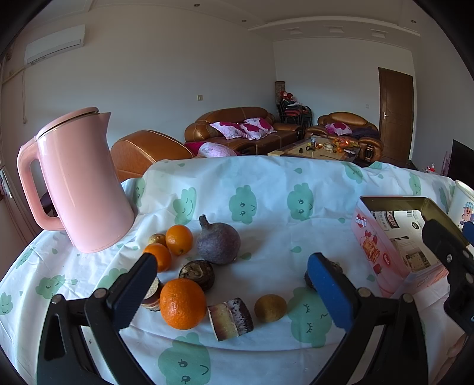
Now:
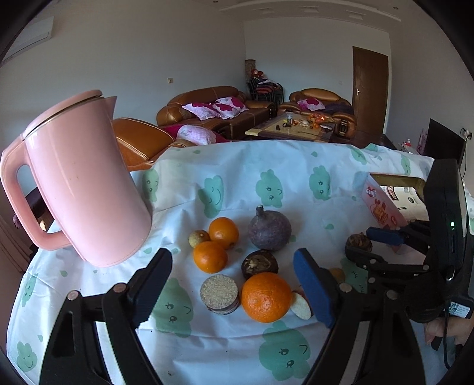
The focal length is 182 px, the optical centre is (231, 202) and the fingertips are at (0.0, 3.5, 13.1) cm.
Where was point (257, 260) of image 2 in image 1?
[190, 267]
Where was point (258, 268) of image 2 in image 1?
[189, 276]
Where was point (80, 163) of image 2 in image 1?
[73, 164]
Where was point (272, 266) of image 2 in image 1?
[204, 277]
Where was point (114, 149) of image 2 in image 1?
[103, 157]
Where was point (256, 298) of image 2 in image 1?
[165, 299]
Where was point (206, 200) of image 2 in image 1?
[179, 210]
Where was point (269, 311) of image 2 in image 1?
[173, 316]
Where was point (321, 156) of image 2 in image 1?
[306, 173]
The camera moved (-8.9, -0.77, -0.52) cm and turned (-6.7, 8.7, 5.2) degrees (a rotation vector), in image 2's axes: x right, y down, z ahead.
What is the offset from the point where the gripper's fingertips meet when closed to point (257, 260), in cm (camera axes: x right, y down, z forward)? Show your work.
Same point in image 1: (190, 267)
Lens distortion: small
Corrected for the turn = (190, 267) rotated by (6.7, -8.7, -5.2) degrees = (167, 251)
Disparity in x = 167 − 257 = -90 px
Pixels from centre = 167 − 231 = -64 px
Depth = (focal length × move right − pixels from centre × move ahead) / disparity = (182 × (-8.9) − (-64) × (-0.52)) / (-90) = (-1619.8 − 33.28) / (-90) = -1653.08 / (-90) = 18.4 cm
Right of the camera ≈ 2.7 cm
Down from the camera ≈ 6.1 cm
Offset = (right, down, depth) − fingertips = (2.7, 6.1, 18.4) − (0.0, 3.5, 13.1) = (2.7, 2.6, 5.3) cm
Between the fingers? no
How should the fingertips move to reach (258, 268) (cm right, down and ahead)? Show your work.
Same point in image 1: (189, 276)
Lens distortion: small
Corrected for the turn = (189, 276) rotated by (6.7, -8.7, -5.2) degrees = (167, 260)
Disparity in x = 167 − 258 = -91 px
Pixels from centre = 167 − 231 = -64 px
Depth = (focal length × move right − pixels from centre × move ahead) / disparity = (182 × (-8.9) − (-64) × (-0.52)) / (-91) = (-1619.8 − 33.28) / (-91) = -1653.08 / (-91) = 18.2 cm
Right of the camera ≈ 2.9 cm
Down from the camera ≈ 7.0 cm
Offset = (right, down, depth) − fingertips = (2.9, 7.0, 18.2) − (0.0, 3.5, 13.1) = (2.9, 3.5, 5.1) cm
Between the fingers? no
